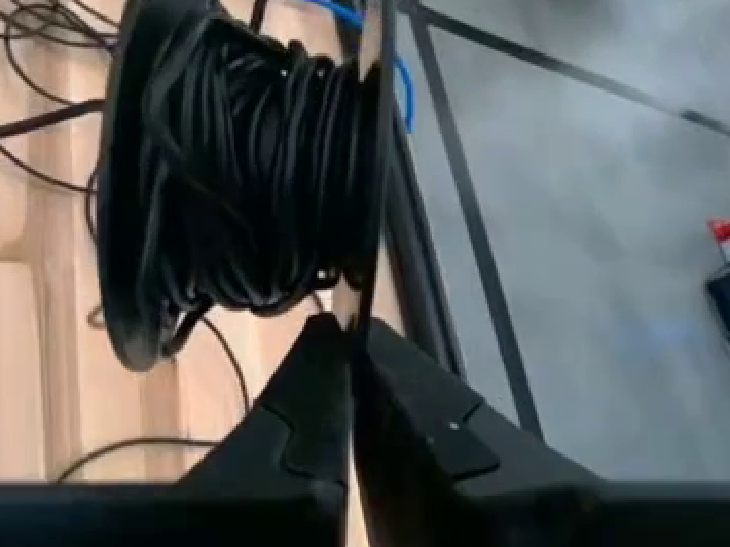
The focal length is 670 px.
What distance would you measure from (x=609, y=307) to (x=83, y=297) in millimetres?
2025

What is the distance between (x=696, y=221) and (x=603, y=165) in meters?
0.550

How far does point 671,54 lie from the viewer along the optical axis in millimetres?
3188

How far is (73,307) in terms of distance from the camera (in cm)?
26.9

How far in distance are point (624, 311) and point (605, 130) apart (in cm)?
74.6

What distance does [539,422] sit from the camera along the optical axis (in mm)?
1723

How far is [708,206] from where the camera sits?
2807 millimetres

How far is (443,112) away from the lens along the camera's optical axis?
1926mm

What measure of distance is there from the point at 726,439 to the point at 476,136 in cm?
125.0

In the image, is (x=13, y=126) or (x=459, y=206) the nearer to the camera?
(x=13, y=126)

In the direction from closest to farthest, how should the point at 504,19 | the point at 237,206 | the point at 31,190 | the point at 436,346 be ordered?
the point at 237,206
the point at 31,190
the point at 436,346
the point at 504,19

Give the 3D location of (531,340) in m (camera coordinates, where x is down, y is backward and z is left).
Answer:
(0.173, -1.816, -0.429)

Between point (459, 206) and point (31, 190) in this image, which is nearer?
point (31, 190)

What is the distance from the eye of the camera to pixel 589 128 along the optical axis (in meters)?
2.448

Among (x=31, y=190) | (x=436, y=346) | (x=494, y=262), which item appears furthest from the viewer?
(x=494, y=262)

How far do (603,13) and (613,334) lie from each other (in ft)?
5.135

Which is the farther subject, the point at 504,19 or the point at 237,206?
the point at 504,19

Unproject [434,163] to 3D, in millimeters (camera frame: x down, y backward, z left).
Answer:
(-301, -1825, -184)

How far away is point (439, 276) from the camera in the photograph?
0.390 meters

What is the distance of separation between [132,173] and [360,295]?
3.9 cm

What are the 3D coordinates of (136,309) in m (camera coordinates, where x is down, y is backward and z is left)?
(0.006, -0.100, 0.036)

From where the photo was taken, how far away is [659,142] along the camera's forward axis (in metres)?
2.760

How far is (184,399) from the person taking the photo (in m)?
0.287
